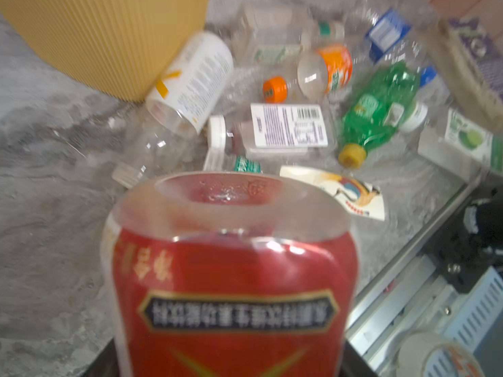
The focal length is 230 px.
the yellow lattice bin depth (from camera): 18.4 cm.
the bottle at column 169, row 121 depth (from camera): 24.1 cm.
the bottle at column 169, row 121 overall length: 19.0 cm.
